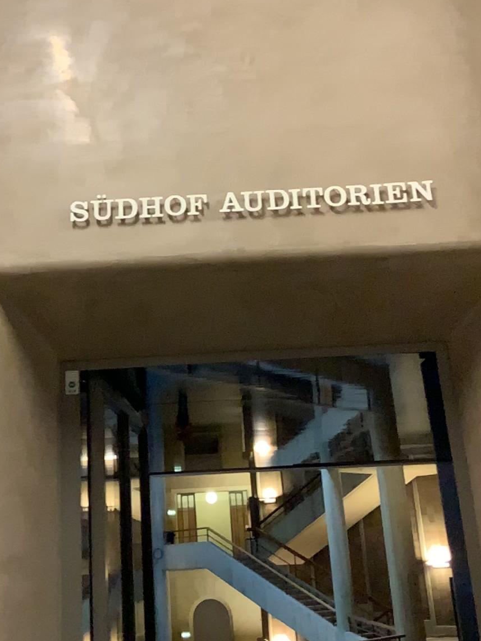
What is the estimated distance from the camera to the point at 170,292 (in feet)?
10.1

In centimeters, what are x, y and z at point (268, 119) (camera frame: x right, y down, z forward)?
(10, -70, 308)

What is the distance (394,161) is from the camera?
305 cm

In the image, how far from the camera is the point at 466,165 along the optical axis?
10.0 ft

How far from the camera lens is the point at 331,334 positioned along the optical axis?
337 centimetres

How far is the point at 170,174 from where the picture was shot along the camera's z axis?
3.01 meters

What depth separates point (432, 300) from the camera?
3.25 metres

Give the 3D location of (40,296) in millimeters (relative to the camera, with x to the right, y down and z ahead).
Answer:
(-685, -80, 3040)

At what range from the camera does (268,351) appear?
342 cm

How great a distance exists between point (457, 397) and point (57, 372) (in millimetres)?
1486

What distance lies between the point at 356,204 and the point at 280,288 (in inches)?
15.3

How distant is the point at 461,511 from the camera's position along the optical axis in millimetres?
3364

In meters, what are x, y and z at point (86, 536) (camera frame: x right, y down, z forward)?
(-0.60, 0.84, 3.56)

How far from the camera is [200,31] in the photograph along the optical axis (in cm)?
317

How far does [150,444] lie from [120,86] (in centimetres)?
232
